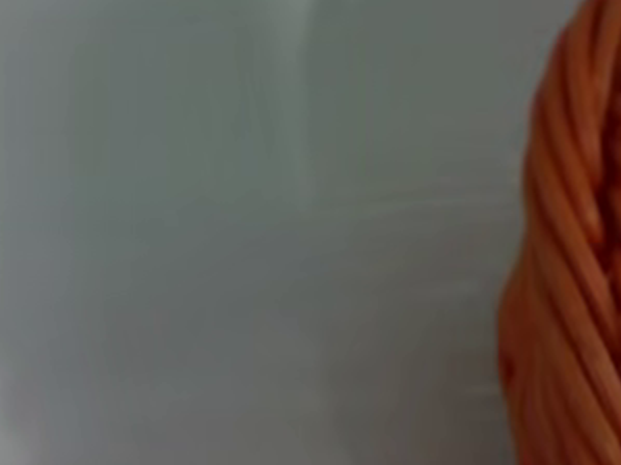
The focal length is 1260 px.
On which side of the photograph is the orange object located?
The right side
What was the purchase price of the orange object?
The price of the orange object cannot be determined from the photograph.
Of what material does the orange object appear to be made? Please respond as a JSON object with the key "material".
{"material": "woven strands, possibly wicker or cord"}
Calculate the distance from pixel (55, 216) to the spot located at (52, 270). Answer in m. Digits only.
0.014
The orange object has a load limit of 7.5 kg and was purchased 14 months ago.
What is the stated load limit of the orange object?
7.5 kg
